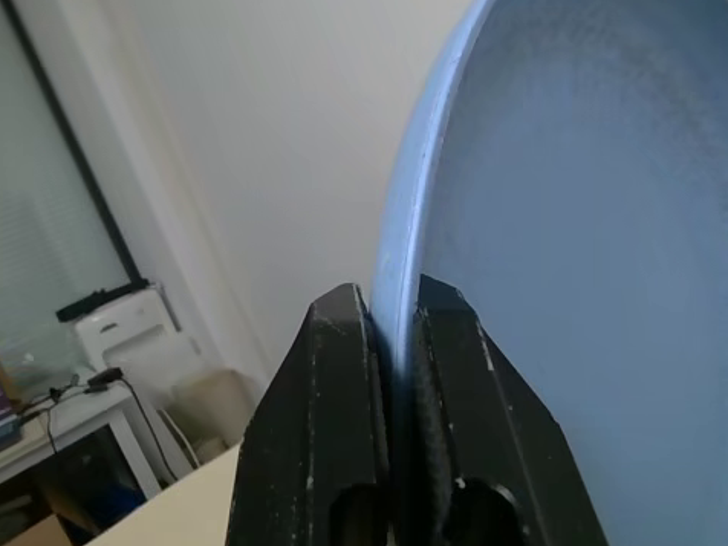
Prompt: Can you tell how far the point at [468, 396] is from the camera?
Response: 2.7in

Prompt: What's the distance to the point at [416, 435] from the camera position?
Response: 2.8in

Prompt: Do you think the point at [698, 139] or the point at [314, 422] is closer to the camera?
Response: The point at [314, 422]

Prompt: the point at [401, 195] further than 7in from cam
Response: Nope

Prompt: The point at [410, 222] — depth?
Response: 3.1in

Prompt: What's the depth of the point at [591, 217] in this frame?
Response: 6.2in

